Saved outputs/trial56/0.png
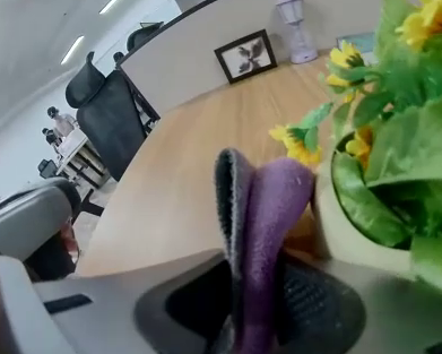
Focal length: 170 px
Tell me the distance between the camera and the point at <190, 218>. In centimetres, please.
The point at <190, 218> sits about 21.3 centimeters away.
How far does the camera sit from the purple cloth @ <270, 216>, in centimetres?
I'd say 8.3 centimeters.
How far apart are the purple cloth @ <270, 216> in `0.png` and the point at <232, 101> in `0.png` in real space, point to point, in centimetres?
Best guess: 36.1 centimeters.
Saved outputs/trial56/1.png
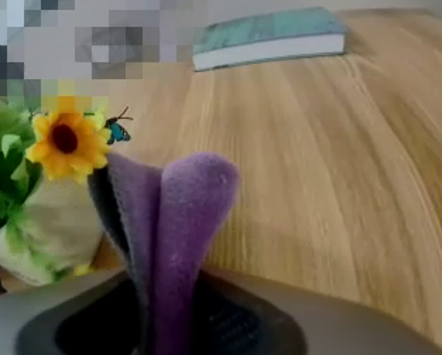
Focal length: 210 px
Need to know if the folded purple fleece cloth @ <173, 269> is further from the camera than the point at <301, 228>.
Nope.
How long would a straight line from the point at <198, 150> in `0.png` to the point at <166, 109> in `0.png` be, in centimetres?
Around 39.3 centimeters.
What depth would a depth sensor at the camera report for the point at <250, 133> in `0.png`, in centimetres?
26.0 centimeters, roughly.
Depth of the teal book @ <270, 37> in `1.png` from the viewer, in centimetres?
Somewhere near 29.6 centimeters.
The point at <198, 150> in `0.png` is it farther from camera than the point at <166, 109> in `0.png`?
Nope.
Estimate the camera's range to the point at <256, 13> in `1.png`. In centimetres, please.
42.0 centimeters, roughly.
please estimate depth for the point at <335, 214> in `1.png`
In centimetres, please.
That's 14.9 centimeters.
